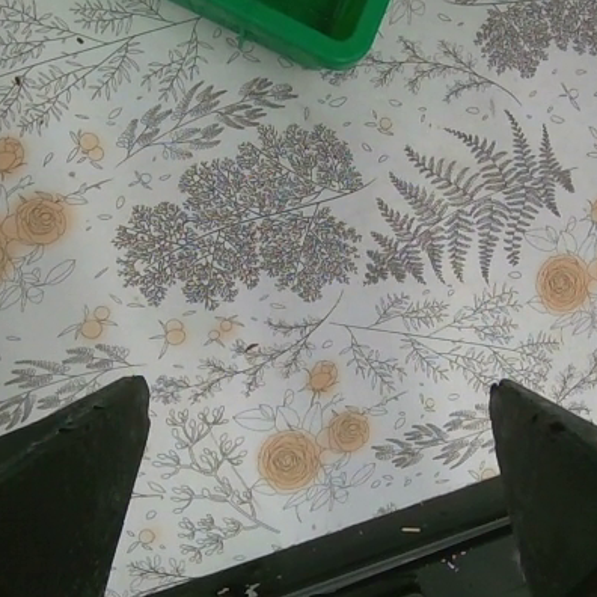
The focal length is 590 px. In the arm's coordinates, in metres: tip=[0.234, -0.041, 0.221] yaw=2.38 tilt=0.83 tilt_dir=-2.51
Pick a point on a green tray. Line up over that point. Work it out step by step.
Green tray: pixel (312, 5)
Going straight down, the gripper lands at: (252, 327)
Offset right in the image ≈ 0.033 m
Offset up in the image ≈ 0.190 m
Image right, in the arm's axes = (cos(yaw), sin(yaw)) = (cos(2.38), sin(2.38)) = (-0.724, 0.690)
Image up, in the arm's axes = (-sin(yaw), cos(yaw)) = (-0.690, -0.724)
Move = offset right * image right + offset up * image up = 0.033 * (-0.724, 0.690) + 0.190 * (-0.690, -0.724) = (-0.155, -0.115) m
Goal = tip + move = (0.234, -0.041) + (-0.155, -0.115) = (0.079, -0.156) m
Distance to move = sqrt((-0.155)^2 + (-0.115)^2) = 0.193 m
Already lined up (within 0.02 m)? 0.193 >= 0.02, so no
